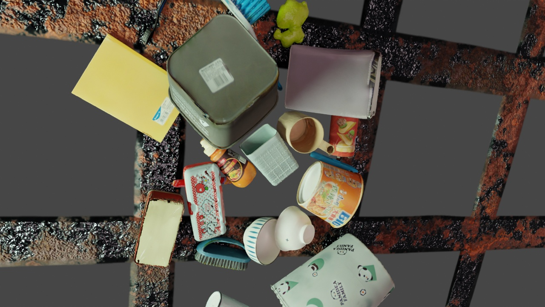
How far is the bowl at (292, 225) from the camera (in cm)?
99.0
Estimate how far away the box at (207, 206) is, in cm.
91.8
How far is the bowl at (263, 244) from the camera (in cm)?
98.1
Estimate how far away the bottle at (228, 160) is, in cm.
91.4
